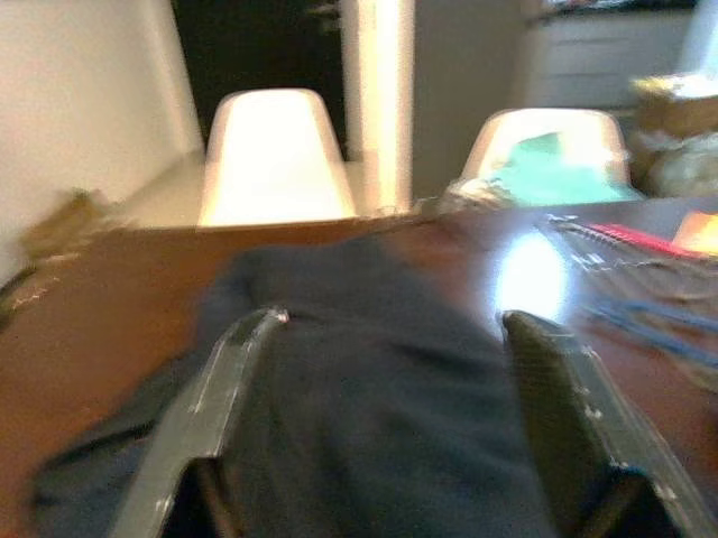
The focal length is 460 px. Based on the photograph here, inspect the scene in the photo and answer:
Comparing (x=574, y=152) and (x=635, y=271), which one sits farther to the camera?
(x=574, y=152)

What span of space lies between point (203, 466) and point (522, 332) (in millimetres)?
71

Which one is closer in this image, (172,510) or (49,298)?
(172,510)

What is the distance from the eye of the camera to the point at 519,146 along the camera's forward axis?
1.06 metres

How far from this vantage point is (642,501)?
6.4cm

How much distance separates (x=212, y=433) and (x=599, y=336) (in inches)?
18.88

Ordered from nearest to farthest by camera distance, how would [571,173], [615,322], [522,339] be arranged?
1. [522,339]
2. [615,322]
3. [571,173]

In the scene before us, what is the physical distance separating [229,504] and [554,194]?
0.93m

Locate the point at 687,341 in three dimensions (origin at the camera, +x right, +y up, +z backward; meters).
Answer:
(0.321, -0.069, -0.454)

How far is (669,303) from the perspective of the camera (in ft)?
1.65

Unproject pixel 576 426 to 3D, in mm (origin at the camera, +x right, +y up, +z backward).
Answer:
(35, -25, -75)

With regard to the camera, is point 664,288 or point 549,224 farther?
point 549,224

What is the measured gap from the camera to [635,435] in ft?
0.23

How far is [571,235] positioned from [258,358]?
63.3 cm

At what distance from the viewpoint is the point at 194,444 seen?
0.07 meters

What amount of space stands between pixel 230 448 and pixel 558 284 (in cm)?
54.0

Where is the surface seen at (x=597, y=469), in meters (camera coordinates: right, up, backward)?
(0.035, -0.029, -0.068)

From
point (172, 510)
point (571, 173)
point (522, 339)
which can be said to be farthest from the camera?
point (571, 173)

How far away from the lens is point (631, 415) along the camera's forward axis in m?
0.07

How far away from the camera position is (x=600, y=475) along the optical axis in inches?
2.68

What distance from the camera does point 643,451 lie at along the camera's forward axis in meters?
0.07

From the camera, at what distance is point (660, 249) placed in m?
0.60
